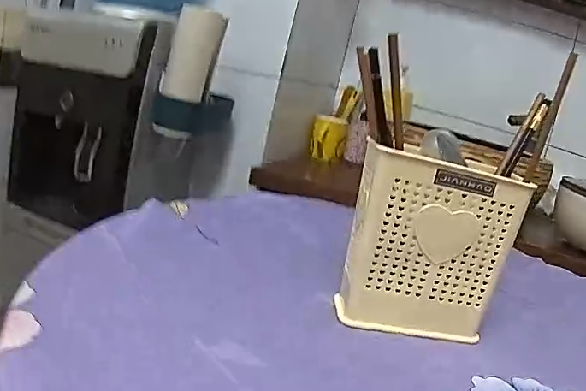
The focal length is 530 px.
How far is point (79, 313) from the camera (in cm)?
35.0
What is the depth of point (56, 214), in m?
0.930
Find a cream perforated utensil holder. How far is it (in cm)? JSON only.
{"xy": [434, 231], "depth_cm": 43.1}
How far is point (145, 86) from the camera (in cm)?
83.5
